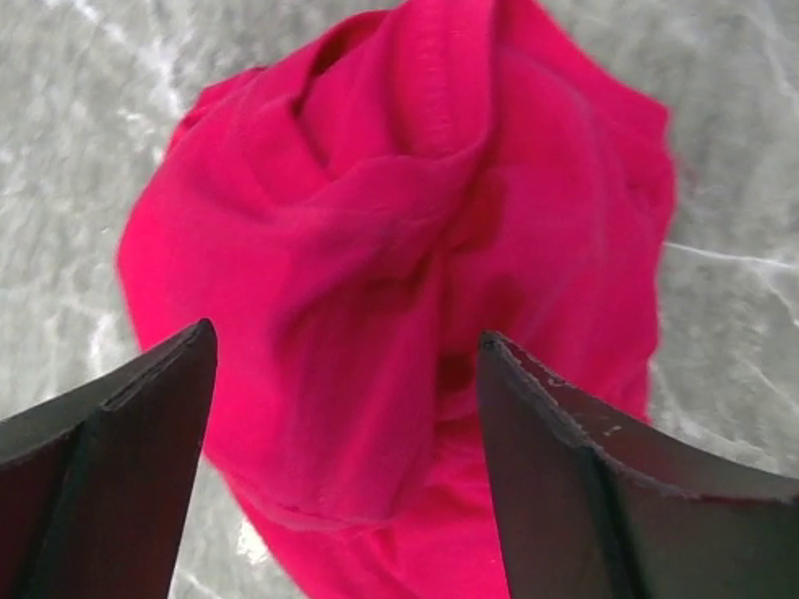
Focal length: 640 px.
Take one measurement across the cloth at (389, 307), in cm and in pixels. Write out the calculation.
Physical size ≈ 22.8 cm
Endpoints: (264, 537), (549, 18)
Apparent size = √((549 - 264)² + (537 - 18)²) = 592 px
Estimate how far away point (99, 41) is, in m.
0.286
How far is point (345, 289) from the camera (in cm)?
17.5
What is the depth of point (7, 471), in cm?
6.6
